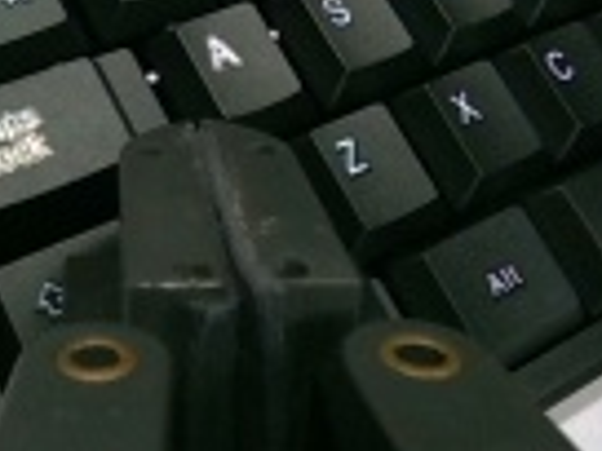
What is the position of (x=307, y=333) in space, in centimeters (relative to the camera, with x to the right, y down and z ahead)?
(0.0, 0.8, 7.3)

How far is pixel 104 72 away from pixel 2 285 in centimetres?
3.1

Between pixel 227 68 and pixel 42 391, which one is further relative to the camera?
pixel 227 68

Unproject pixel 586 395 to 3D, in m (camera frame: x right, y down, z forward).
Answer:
(0.039, 0.023, 0.147)

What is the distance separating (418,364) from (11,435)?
0.090 feet

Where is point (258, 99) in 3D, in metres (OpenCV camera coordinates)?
(-0.005, -0.016, 0.119)

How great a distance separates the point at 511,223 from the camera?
12.9 centimetres

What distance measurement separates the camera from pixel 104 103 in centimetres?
11.2

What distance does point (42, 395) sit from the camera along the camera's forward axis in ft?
0.20

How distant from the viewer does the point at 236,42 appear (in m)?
0.12

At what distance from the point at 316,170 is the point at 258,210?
0.04 metres

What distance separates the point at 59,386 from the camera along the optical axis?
0.06m

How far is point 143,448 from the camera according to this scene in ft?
0.19

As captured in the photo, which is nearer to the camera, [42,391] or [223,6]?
[42,391]

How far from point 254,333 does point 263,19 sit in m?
0.07

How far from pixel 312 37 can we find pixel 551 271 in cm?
4.2

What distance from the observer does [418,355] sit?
0.228 feet

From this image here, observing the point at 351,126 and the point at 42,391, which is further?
the point at 351,126

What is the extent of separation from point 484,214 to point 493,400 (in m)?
0.07

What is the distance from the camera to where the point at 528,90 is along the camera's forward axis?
0.458 ft

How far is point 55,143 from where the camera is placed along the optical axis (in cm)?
10.7
